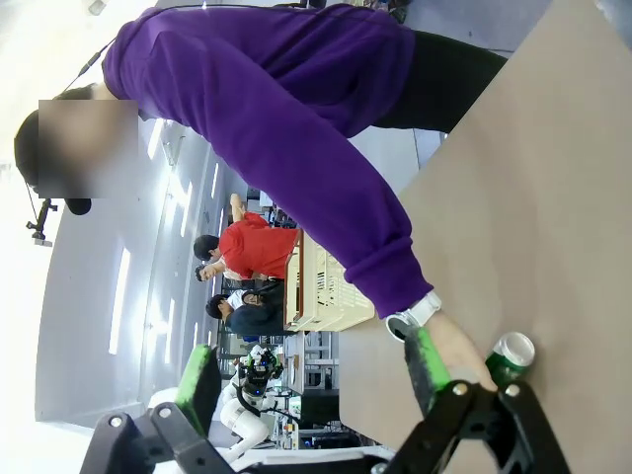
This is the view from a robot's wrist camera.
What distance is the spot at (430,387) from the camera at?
0.113 metres
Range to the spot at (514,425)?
0.083 metres
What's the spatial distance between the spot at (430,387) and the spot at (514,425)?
0.035 metres
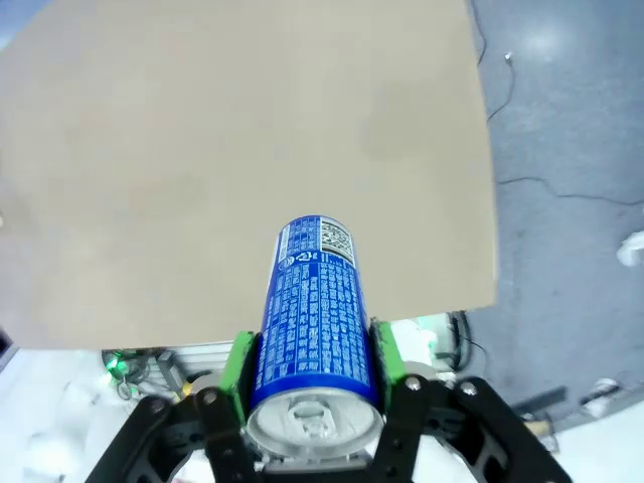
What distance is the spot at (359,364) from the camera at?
0.134 metres
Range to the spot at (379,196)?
0.423 metres
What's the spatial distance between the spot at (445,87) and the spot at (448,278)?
0.237 metres
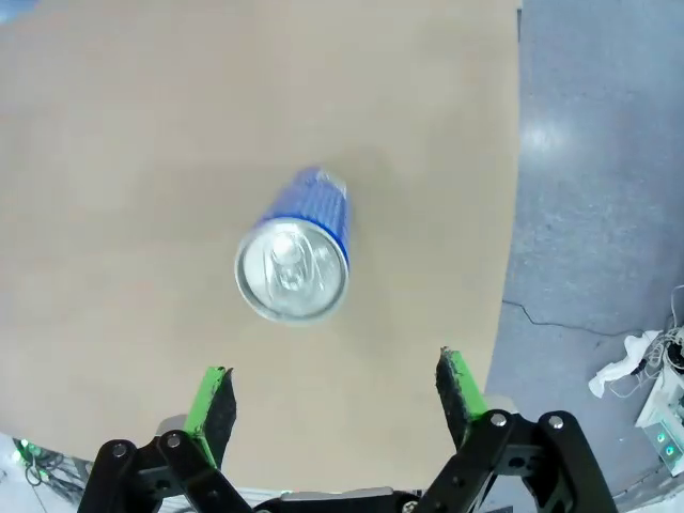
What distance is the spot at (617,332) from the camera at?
1.147 metres
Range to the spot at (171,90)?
0.292 metres
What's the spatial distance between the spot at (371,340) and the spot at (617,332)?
1.301 metres
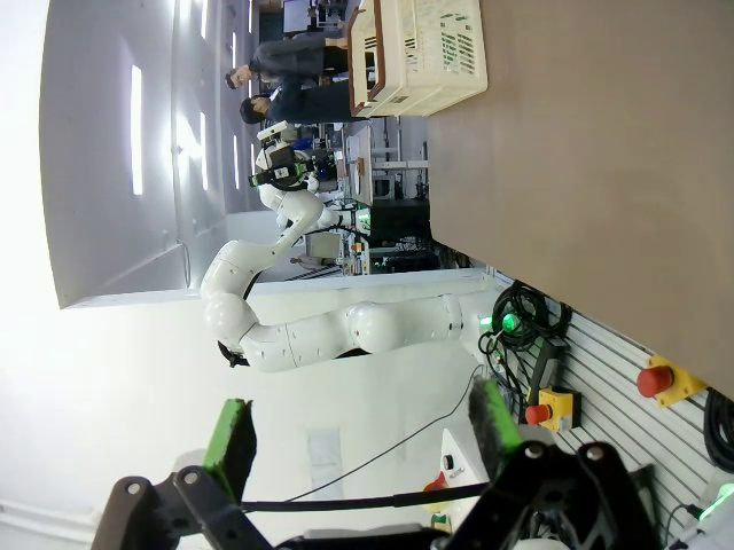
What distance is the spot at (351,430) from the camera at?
1.126 metres
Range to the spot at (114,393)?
1.074 metres
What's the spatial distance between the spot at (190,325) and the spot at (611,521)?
1.113 metres
